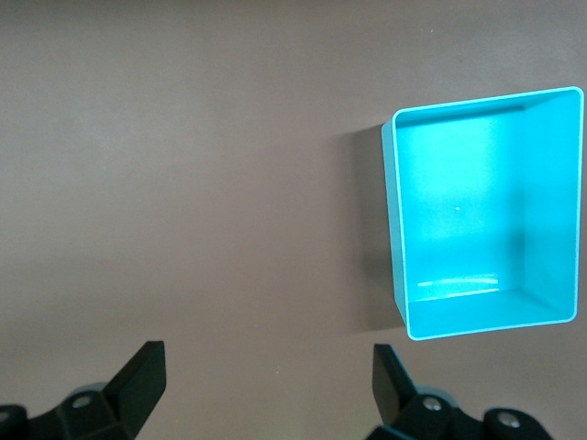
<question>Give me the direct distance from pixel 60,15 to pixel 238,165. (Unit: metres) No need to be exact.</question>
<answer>0.33 m</answer>
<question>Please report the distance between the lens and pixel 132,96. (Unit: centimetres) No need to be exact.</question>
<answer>54 cm</answer>
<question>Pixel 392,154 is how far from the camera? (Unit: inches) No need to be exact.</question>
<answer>19 in</answer>
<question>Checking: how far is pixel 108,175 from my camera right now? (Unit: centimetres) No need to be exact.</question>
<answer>56 cm</answer>
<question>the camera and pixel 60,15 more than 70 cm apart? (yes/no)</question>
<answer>No</answer>
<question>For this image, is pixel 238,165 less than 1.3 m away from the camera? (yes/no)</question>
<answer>Yes</answer>
